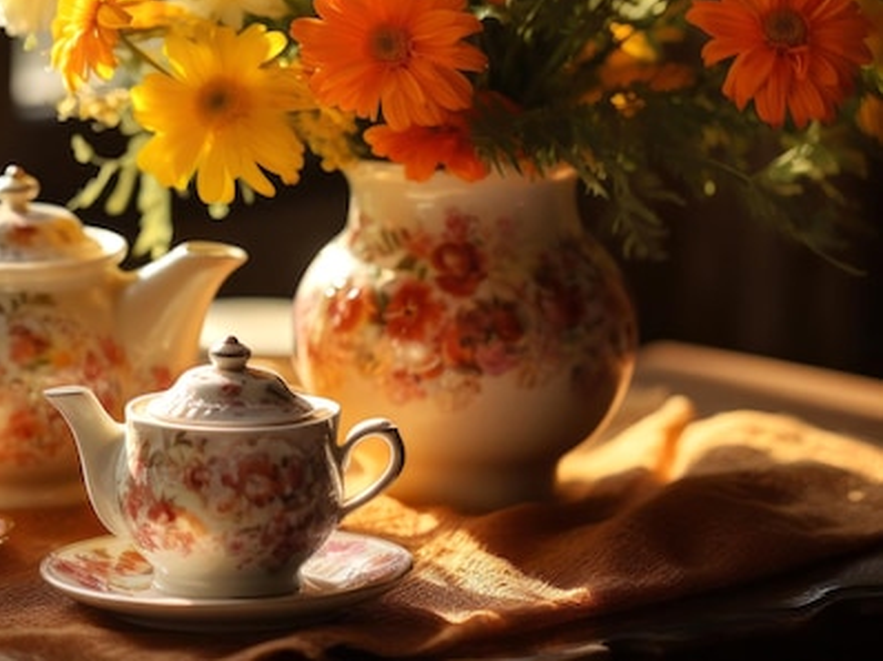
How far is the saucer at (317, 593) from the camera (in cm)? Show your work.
Edge pixels: (39, 572), (414, 563)
True size ≈ 16.5 cm
Apparent size = √((414 − 39)² + (572 − 563)²) = 375 px
Focal length ≈ 3790 px
Depth = focal length × true size / apparent size = 3790 × 16.5 / 375 = 166.8 cm
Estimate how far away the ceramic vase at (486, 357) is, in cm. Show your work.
Edge pixels: (459, 179), (459, 509)
True size ≈ 15.8 cm
Apparent size = 509 − 179 = 330 px
Depth = focal length × true size / apparent size = 3790 × 15.8 / 330 = 181.5 cm
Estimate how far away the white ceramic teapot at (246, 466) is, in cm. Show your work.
Edge pixels: (77, 453), (405, 453)
True size ≈ 14.2 cm
Apparent size = 405 − 77 = 328 px
Depth = focal length × true size / apparent size = 3790 × 14.2 / 328 = 164.1 cm
